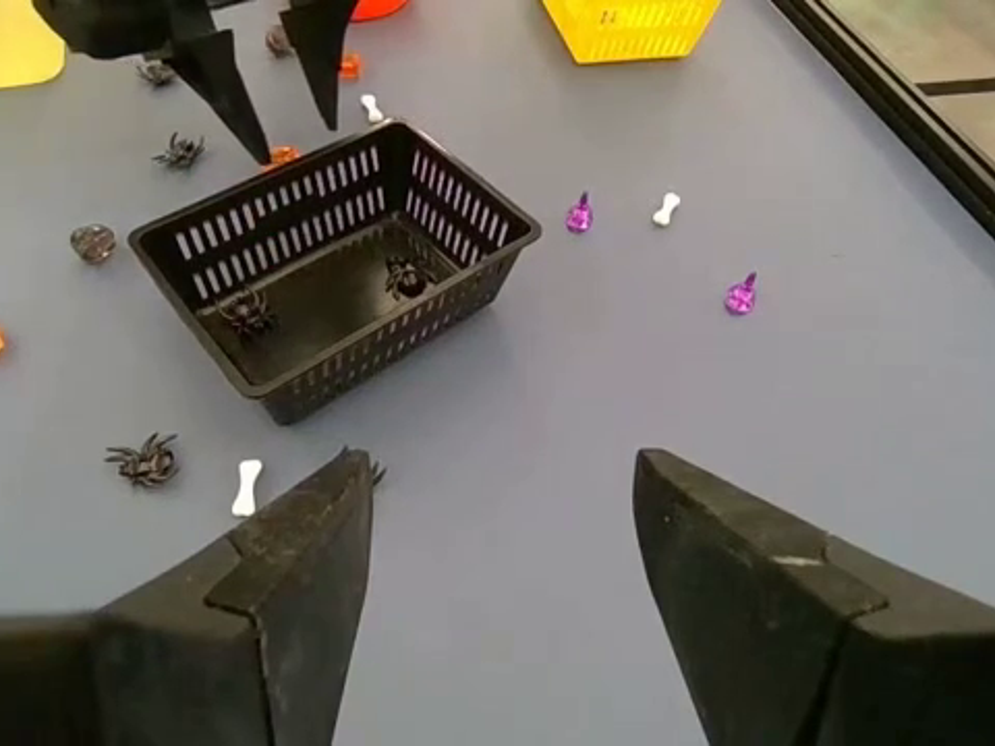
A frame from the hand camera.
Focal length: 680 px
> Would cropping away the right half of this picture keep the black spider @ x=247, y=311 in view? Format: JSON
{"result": "yes"}
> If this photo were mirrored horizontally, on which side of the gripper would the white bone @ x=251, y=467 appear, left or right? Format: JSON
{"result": "right"}
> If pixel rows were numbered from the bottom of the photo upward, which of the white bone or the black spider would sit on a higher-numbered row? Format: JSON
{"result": "the black spider"}
